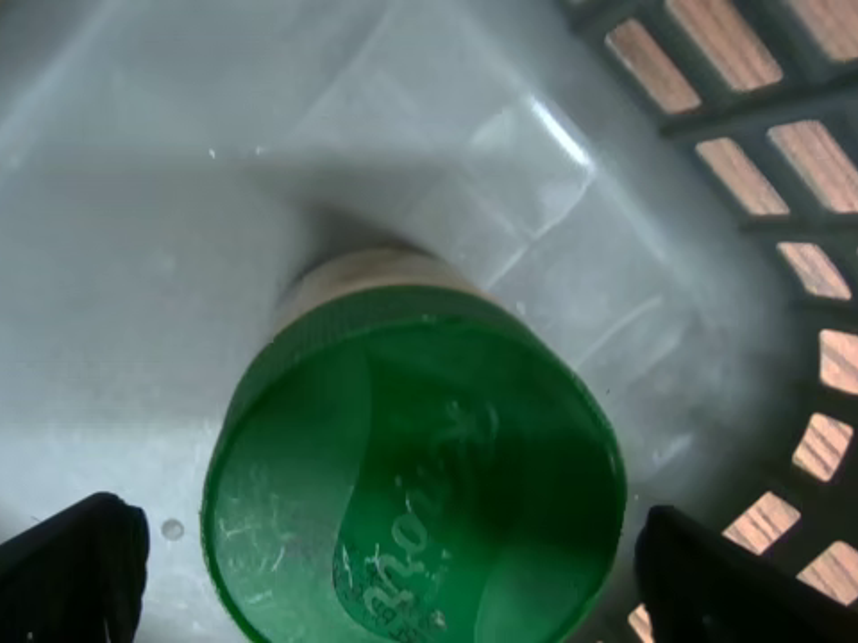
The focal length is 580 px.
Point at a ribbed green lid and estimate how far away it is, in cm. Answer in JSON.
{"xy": [413, 506], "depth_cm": 8.7}
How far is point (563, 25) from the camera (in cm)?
14.3
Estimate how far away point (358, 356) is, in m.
0.082
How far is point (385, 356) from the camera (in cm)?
8.2
